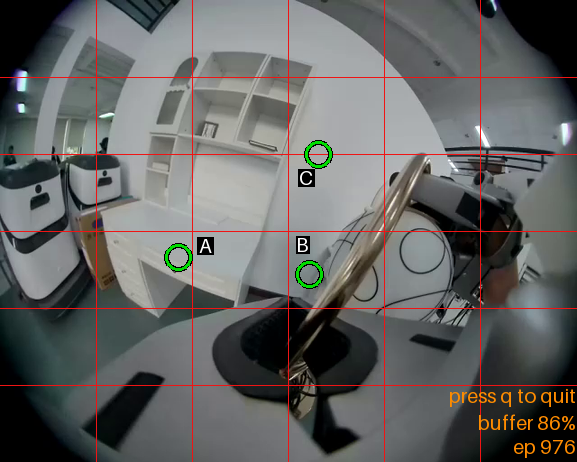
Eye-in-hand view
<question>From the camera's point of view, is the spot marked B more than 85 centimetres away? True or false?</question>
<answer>True.</answer>
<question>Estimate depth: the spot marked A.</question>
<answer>49.8 centimetres.</answer>
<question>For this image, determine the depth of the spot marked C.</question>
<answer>88.7 centimetres.</answer>
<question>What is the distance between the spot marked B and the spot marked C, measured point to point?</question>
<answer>101.5 centimetres.</answer>
